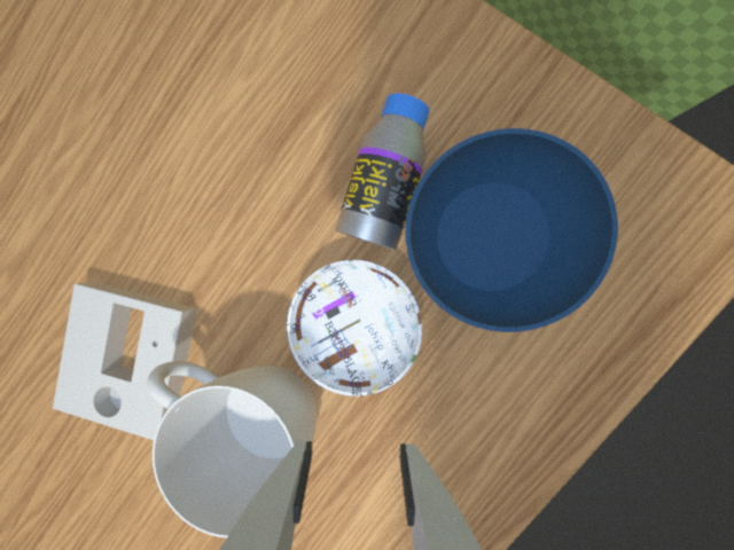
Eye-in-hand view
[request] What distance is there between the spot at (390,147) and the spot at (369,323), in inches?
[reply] 4.9
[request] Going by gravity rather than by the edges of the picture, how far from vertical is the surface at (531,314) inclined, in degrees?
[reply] 15
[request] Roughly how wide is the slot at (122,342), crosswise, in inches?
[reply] 1.1
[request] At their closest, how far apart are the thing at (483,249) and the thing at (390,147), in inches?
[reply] 0.2
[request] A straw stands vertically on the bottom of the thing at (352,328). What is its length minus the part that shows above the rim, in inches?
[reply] 0.8
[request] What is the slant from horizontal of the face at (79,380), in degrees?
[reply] 0
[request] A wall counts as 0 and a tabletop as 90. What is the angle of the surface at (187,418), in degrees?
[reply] 4
